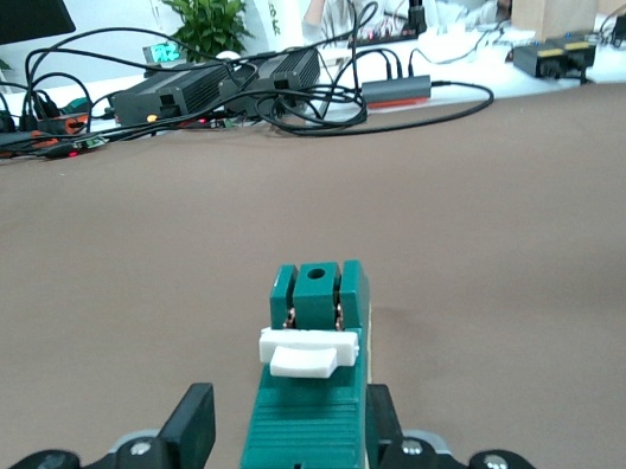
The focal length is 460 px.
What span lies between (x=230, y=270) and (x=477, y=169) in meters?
0.232

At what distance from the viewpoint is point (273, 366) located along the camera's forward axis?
0.170m

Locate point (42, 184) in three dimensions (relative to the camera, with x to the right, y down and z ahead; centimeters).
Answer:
(-32.9, -6.1, 56.8)

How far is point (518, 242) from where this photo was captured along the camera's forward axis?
0.298 metres

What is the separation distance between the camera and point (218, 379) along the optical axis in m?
0.236

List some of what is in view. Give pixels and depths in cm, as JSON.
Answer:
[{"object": "load switch", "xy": [310, 422], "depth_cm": 16.8}]

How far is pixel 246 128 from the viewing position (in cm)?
63.6

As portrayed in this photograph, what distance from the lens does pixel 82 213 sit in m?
0.466

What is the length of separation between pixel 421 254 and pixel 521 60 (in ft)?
1.836

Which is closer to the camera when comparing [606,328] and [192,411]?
[192,411]

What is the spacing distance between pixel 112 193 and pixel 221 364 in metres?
0.324

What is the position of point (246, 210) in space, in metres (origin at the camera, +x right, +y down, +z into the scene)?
(-0.059, -0.021, 0.409)

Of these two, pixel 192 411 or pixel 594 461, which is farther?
pixel 594 461

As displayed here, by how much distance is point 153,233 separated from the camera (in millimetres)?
398

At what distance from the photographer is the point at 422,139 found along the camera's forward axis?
1.616 ft

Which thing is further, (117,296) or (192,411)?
(117,296)

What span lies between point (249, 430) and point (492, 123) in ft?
1.443

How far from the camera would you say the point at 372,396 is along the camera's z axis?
0.471 feet
